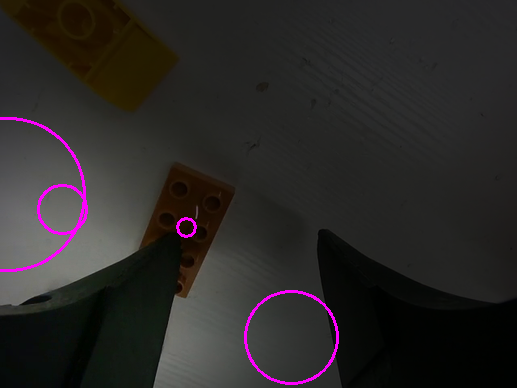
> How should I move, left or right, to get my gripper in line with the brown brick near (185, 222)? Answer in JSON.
{"result": "left"}
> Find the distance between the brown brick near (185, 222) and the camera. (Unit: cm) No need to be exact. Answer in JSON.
{"result_cm": 15}
